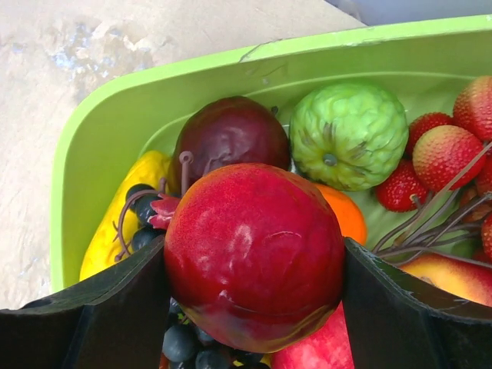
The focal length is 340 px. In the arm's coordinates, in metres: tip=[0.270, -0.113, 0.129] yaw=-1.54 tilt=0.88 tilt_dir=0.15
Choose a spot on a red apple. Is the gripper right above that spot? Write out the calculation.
Red apple: at (254, 254)
Going straight down, the gripper lands at: (258, 248)
Gap right in the picture ≈ 0.006 m
Gap up in the picture ≈ 0.003 m
Picture right, in the arm's axes = (cos(yaw), sin(yaw)) = (cos(-1.54), sin(-1.54)) = (0.031, -1.000)
Picture up, in the arm's axes = (-sin(yaw), cos(yaw)) = (1.000, 0.031)
Move = gap right · picture right + gap up · picture up = 0.006 · (0.031, -1.000) + 0.003 · (1.000, 0.031) = (0.003, -0.006) m
Goal = tip + move = (0.270, -0.113) + (0.003, -0.006) = (0.273, -0.119) m
Distance to move = √(0.003² + (-0.006)²) = 0.007 m
Lined up (within 0.02 m)? 0.007 < 0.02, so yes
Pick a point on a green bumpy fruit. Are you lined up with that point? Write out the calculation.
Green bumpy fruit: at (348, 134)
Going straight down, the gripper lands at: (258, 248)
Gap right in the picture ≈ 0.045 m
Gap up in the picture ≈ 0.058 m
Picture right, in the arm's axes = (cos(yaw), sin(yaw)) = (cos(-1.54), sin(-1.54)) = (0.031, -1.000)
Picture up, in the arm's axes = (-sin(yaw), cos(yaw)) = (1.000, 0.031)
Move = gap right · picture right + gap up · picture up = 0.045 · (0.031, -1.000) + 0.058 · (1.000, 0.031) = (0.059, -0.043) m
Goal = tip + move = (0.270, -0.113) + (0.059, -0.043) = (0.329, -0.156) m
Distance to move = √(0.059² + (-0.043)²) = 0.073 m
Lined up (within 0.02 m)? 0.073 ≥ 0.02, so no
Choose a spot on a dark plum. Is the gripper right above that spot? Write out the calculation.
Dark plum: at (231, 134)
Going straight down, the gripper lands at: (258, 248)
Gap right in the picture ≈ -0.023 m
Gap up in the picture ≈ 0.061 m
Picture right, in the arm's axes = (cos(yaw), sin(yaw)) = (cos(-1.54), sin(-1.54)) = (0.031, -1.000)
Picture up, in the arm's axes = (-sin(yaw), cos(yaw)) = (1.000, 0.031)
Move = gap right · picture right + gap up · picture up = -0.023 · (0.031, -1.000) + 0.061 · (1.000, 0.031) = (0.060, 0.025) m
Goal = tip + move = (0.270, -0.113) + (0.060, 0.025) = (0.330, -0.088) m
Distance to move = √(0.060² + 0.025²) = 0.065 m
Lined up (within 0.02 m)? 0.065 ≥ 0.02, so no
